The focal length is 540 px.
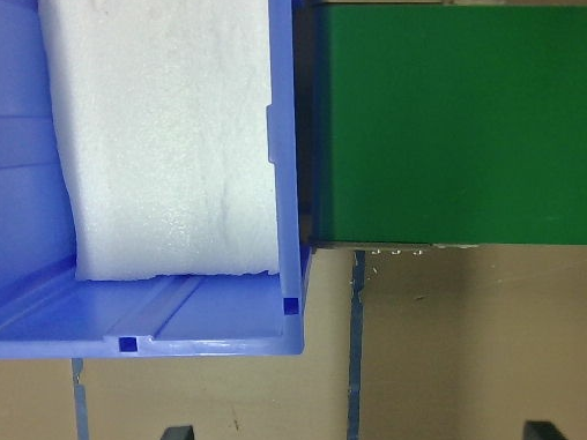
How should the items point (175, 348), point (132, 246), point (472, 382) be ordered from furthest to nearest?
point (472, 382) > point (132, 246) > point (175, 348)

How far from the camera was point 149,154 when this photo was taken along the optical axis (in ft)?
1.303

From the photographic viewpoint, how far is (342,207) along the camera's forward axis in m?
0.356

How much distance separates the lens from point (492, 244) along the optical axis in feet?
1.151

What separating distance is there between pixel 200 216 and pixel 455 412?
27.3 centimetres

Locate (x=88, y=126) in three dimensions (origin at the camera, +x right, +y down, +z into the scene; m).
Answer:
(-0.148, -0.068, 0.397)

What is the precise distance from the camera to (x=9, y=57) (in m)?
0.360

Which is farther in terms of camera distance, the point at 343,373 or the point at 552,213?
the point at 343,373

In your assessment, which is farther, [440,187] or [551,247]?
[551,247]

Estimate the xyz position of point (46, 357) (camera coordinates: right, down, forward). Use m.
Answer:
(-0.144, 0.080, 0.314)

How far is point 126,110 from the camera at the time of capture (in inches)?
15.48

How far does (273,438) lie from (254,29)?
33.7 cm

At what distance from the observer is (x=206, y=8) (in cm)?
37.8

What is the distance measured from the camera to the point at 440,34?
1.096ft

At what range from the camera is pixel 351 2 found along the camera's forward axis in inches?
13.17

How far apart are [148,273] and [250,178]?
108 millimetres

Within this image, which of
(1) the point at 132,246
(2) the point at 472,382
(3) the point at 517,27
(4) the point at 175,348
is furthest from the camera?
(2) the point at 472,382

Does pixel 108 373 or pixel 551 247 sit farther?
pixel 108 373

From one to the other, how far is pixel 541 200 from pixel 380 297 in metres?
0.150

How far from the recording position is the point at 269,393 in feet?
1.509

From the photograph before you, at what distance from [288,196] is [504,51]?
169 mm

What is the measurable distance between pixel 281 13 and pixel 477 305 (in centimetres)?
28.4

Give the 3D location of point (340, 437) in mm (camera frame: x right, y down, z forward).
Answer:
(41, 191, 462)
